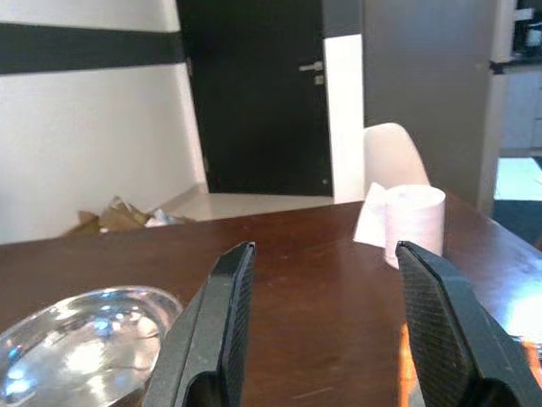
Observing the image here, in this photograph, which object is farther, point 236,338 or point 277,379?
point 277,379

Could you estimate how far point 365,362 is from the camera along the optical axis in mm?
362

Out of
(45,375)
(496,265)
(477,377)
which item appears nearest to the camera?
(477,377)

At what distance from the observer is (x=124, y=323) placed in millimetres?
374

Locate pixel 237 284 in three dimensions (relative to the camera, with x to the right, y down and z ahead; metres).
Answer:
(-0.007, 0.018, 0.087)

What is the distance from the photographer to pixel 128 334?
0.37m

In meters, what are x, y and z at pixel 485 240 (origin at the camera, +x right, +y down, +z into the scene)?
(0.317, 0.054, 0.568)

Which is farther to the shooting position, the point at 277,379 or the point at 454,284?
the point at 277,379

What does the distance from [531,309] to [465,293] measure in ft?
1.35

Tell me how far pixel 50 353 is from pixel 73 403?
0.191ft

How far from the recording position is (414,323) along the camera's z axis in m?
0.09

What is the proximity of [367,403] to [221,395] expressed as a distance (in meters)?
0.29

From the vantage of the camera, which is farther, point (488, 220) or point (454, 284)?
point (488, 220)

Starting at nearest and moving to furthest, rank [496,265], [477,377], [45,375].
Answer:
1. [477,377]
2. [45,375]
3. [496,265]

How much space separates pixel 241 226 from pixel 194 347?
69.3 centimetres

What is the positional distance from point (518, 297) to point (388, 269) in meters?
0.15

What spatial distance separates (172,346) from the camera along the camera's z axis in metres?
0.07

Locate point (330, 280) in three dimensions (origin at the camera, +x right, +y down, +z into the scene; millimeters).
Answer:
(78, 102, 517)

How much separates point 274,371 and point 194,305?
1.029ft

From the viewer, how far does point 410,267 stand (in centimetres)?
9.9

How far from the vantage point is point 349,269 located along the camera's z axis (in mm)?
539

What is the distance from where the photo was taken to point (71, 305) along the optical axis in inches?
14.98

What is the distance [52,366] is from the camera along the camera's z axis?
0.35 m
